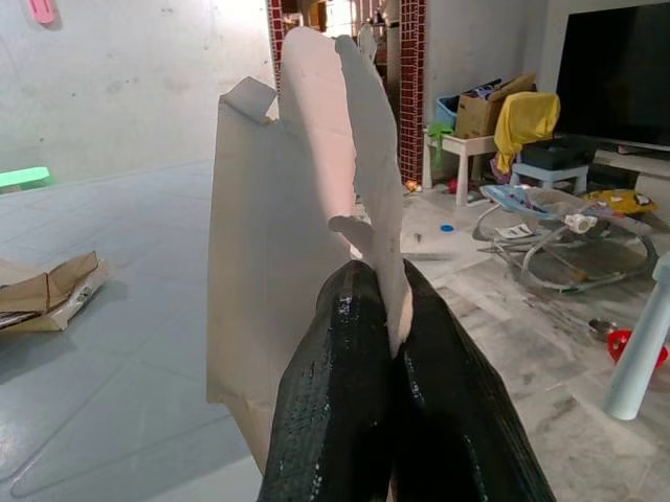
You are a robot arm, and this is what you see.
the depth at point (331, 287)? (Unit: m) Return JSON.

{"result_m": 0.074}

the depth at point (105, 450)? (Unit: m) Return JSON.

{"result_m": 0.249}

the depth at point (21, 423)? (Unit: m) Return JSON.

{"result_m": 0.272}

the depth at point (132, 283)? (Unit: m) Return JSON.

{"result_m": 0.433}

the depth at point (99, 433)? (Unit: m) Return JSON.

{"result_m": 0.261}

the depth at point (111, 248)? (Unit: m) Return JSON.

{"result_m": 0.523}

